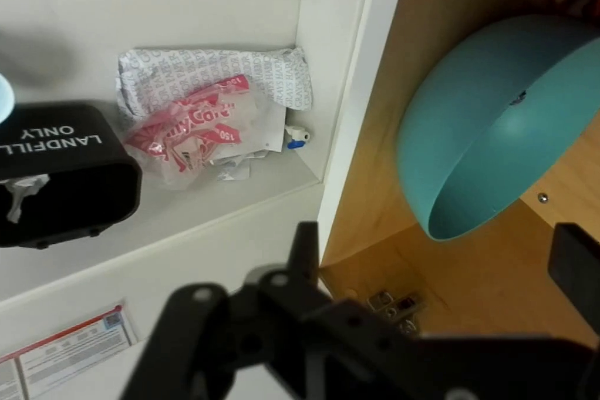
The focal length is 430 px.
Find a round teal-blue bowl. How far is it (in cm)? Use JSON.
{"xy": [511, 95], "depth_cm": 21.5}
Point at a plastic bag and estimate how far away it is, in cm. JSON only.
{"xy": [204, 123], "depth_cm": 71.0}
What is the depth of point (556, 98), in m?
0.329
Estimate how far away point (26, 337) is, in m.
0.635
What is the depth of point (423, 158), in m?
0.249
